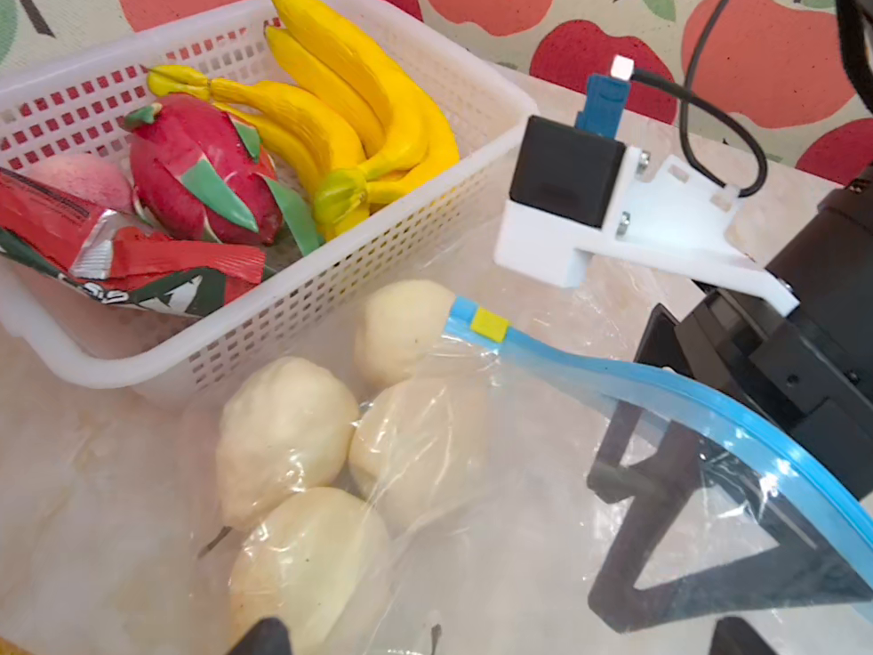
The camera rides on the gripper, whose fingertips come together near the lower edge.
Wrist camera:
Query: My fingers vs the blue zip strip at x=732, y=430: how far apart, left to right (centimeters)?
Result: For the fingers to line up with the blue zip strip at x=732, y=430, the hand should shift 5.7 cm to the right.
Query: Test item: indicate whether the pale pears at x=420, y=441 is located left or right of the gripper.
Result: To line up with the pale pears at x=420, y=441, the gripper must shift left.
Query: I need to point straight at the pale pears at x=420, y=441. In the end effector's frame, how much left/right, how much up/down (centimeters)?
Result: The in-plane displacement from the gripper axis to the pale pears at x=420, y=441 amounts to 4.5 cm to the left and 12.0 cm down.
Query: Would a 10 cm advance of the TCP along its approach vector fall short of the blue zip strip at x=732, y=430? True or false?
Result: false
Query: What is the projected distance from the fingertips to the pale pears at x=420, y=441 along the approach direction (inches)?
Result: The forward distance from the fingertips along the approach axis to the pale pears at x=420, y=441 is 7.7 in.
